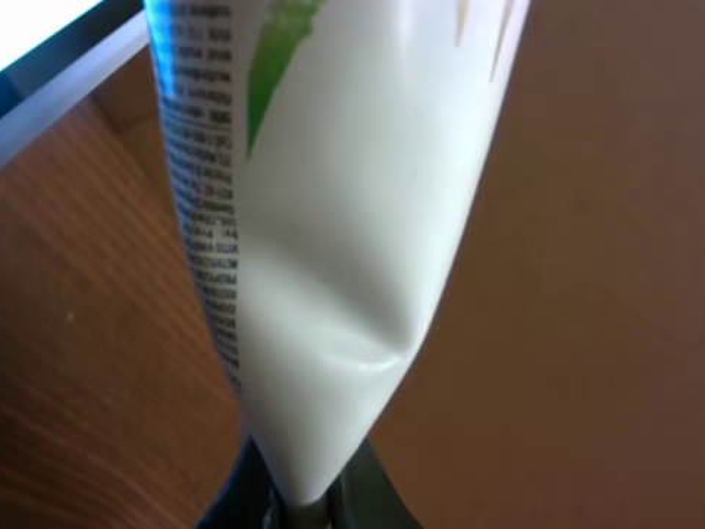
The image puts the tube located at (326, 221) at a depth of 6 cm.
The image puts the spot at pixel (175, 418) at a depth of 21 cm.
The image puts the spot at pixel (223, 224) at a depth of 6 cm.
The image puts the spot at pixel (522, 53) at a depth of 21 cm.
